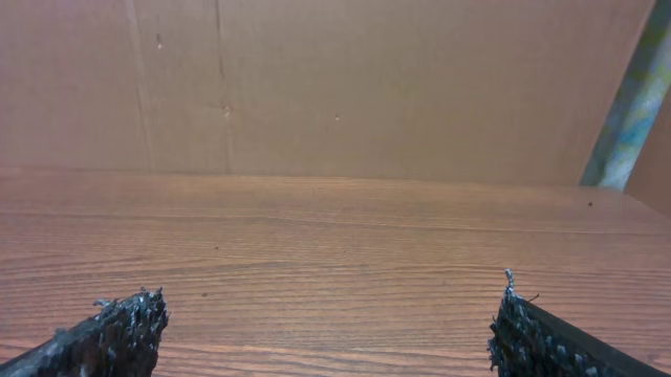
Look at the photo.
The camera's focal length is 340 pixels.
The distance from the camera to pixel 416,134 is sixty-one centimetres.
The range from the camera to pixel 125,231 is forty-five centimetres.
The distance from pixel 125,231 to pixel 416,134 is forty-eight centimetres.
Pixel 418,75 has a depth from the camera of fifty-six centimetres.
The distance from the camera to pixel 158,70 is fifty-six centimetres.
